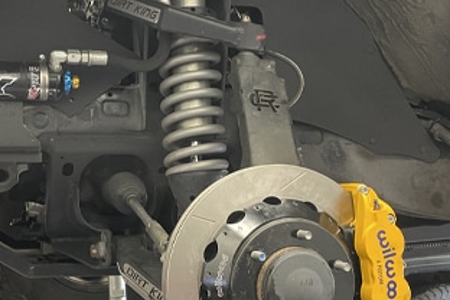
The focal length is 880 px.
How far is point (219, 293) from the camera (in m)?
1.291
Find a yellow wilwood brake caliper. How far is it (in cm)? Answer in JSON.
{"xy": [380, 266], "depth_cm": 130.1}
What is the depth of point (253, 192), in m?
1.315
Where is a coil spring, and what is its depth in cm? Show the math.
Position in the image: (192, 107)
Edges: (189, 36), (193, 172)
Size in the image = sqrt((193 - 189)^2 + (172 - 36)^2) = 136 px
Physical size: about 24.3 cm
Distance = focal length * physical size / size in the image = 880 * 24.3 / 136 = 157.2 cm
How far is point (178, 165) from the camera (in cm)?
157.9
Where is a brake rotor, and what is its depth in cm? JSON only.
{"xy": [276, 263], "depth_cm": 126.1}
